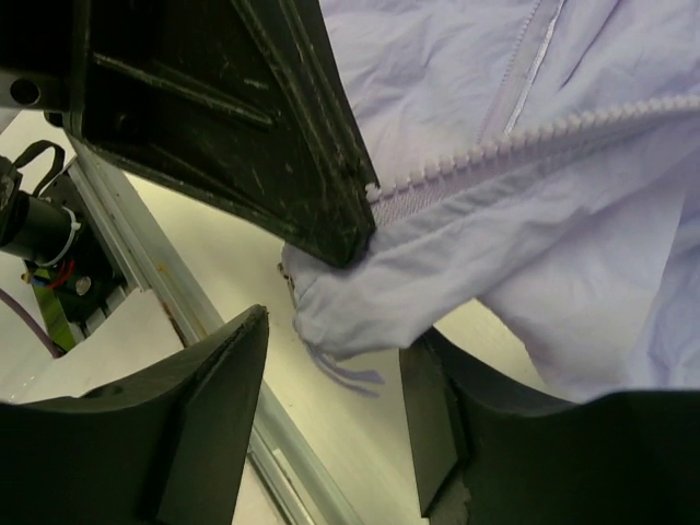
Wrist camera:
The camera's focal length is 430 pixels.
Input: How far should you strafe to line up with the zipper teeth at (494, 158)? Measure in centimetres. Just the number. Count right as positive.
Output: +3.8
